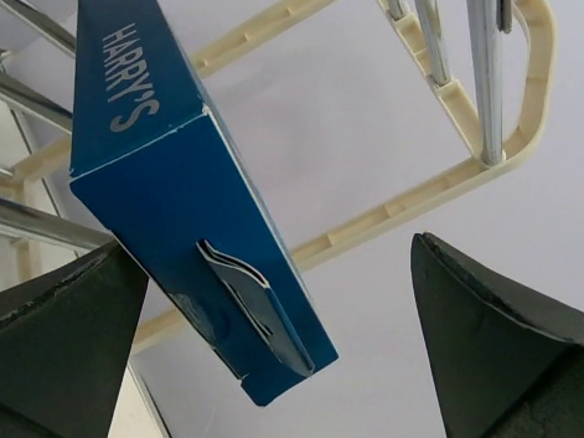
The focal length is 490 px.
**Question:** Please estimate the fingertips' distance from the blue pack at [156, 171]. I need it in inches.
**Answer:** 2.3

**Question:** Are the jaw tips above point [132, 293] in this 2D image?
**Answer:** yes

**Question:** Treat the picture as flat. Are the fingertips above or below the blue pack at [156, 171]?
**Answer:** below

